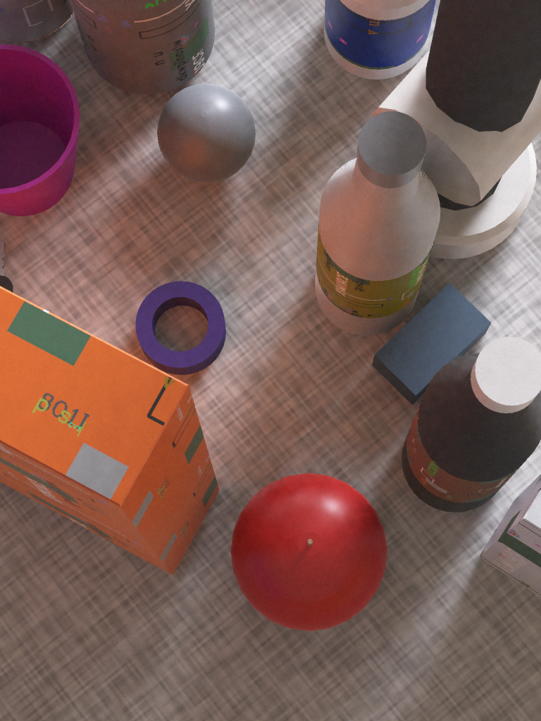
1. Range to the bottle @ column 475, row 426? Answer in centimeters. No need to be exact.
72cm.
2. Range to the block @ column 430, row 342? Answer in centimeters. No need to be exact.
88cm.
3. Range to the ball @ column 206, row 133? Answer in centimeters. No need to be exact.
88cm.
